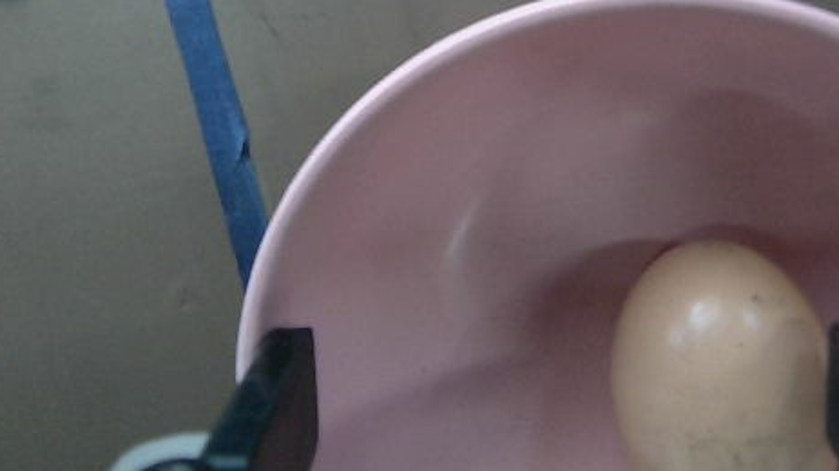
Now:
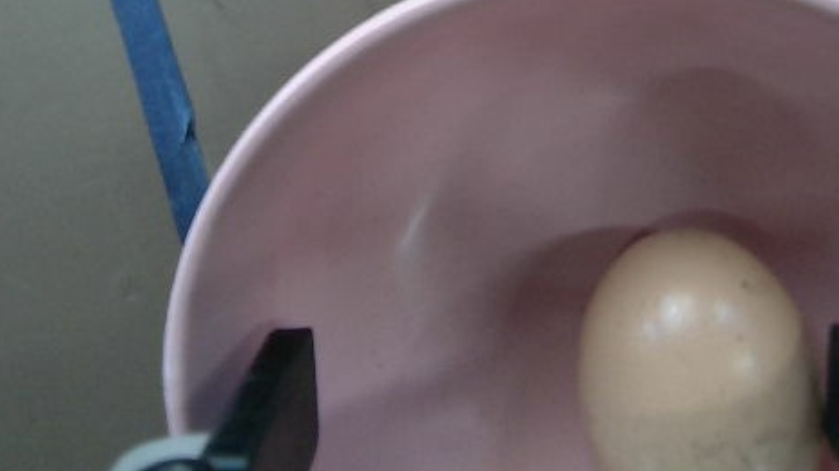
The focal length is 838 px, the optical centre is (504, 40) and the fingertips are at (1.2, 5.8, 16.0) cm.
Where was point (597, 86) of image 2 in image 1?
[625, 108]
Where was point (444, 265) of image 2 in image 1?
[485, 275]
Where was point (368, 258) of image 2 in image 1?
[414, 269]
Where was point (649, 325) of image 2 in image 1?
[675, 331]
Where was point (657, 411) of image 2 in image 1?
[684, 411]
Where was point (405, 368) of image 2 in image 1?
[447, 372]
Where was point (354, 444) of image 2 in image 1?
[395, 444]
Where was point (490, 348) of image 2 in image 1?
[527, 353]
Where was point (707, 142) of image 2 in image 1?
[730, 159]
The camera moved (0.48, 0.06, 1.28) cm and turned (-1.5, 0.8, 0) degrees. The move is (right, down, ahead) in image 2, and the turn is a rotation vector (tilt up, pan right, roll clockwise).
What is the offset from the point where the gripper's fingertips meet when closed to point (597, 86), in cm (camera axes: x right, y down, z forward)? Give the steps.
Match in image 1: (625, 108)
Lens distortion: small
With the camera's turn undone = (625, 108) rotated by (1.5, -0.8, 0) degrees = (613, 86)
Parallax in x = 613 - 597 = 16 px
Pixels from centre = 613 - 504 = 109 px
Depth = (focal length * move right - pixels from centre * move ahead) / parallax = (838 * 0.48 - 109 * 1.28) / 16 = (402.24 - 139.52) / 16 = 262.72 / 16 = 16.4 cm
Right of the camera = (x - centre x) * depth / focal length = (597 - 504) * 16.4 / 838 = 1.8 cm
Down from the camera = (y - centre y) * depth / focal length = (86 - 40) * 16.4 / 838 = 0.9 cm
Offset = (right, down, depth) - fingertips = (1.8, 0.9, 16.4) - (1.2, 5.8, 16.0) = (0.6, -4.9, 0.4) cm
Would the fingertips close on that exact spot? no
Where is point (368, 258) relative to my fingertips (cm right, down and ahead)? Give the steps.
Match in image 1: (414, 269)
Lens distortion: small
With the camera's turn undone = (414, 269) rotated by (1.5, -0.8, 0) degrees = (403, 246)
Parallax in x = 403 - 368 = 35 px
Pixels from centre = 403 - 504 = -101 px
Depth = (focal length * move right - pixels from centre * move ahead) / parallax = (838 * 0.48 - (-101) * 1.28) / 35 = (402.24 - (-129.28)) / 35 = 531.52 / 35 = 15.2 cm
Right of the camera = (x - centre x) * depth / focal length = (368 - 504) * 15.2 / 838 = -2.5 cm
Down from the camera = (y - centre y) * depth / focal length = (258 - 40) * 15.2 / 838 = 4.0 cm
Offset = (right, down, depth) - fingertips = (-2.5, 4.0, 15.2) - (1.2, 5.8, 16.0) = (-3.7, -1.8, -0.8) cm
Would the fingertips close on that exact spot? no
